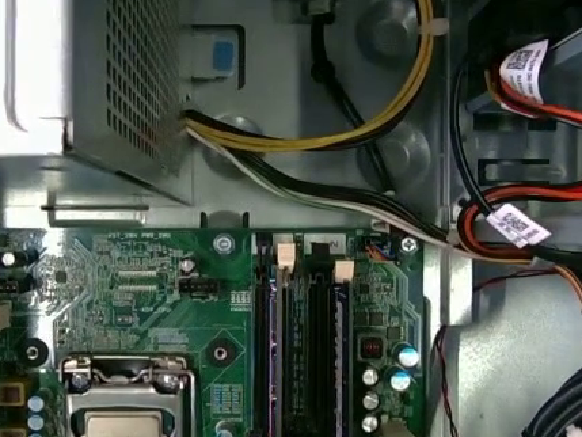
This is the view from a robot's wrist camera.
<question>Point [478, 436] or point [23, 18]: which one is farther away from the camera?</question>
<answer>Between point [23, 18] and point [478, 436], the one that lies farther from the camera is point [478, 436].</answer>
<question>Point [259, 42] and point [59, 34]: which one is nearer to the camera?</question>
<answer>When point [259, 42] and point [59, 34] are compared by distance to the camera, the closer is point [59, 34].</answer>
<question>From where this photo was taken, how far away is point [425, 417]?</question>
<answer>The distance between the camera and point [425, 417] comes out to 21 cm.</answer>
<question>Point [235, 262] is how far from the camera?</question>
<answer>Point [235, 262] has a depth from the camera of 21 cm.</answer>
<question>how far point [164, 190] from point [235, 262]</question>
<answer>Point [235, 262] lies at a distance from point [164, 190] of about 7 cm.</answer>
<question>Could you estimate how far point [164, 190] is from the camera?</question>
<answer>The distance between the lens and point [164, 190] is 15 cm.</answer>
